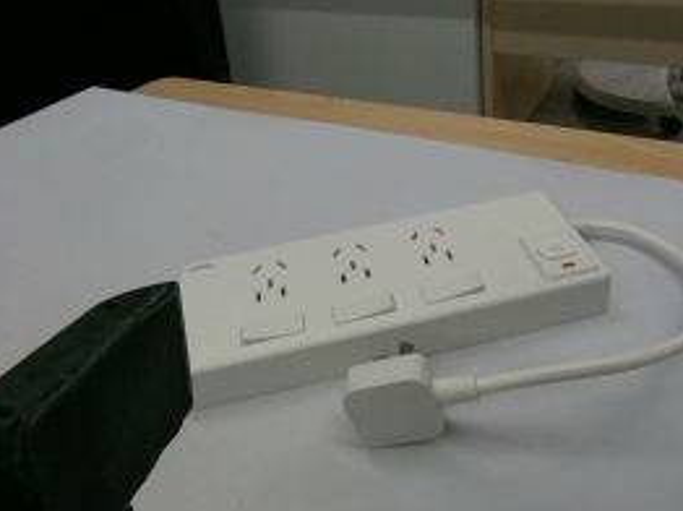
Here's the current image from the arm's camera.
width of the plug at pixel (389,400) in scene: 0.03 metres
the plug at pixel (389,400) z distance from camera: 0.22 metres
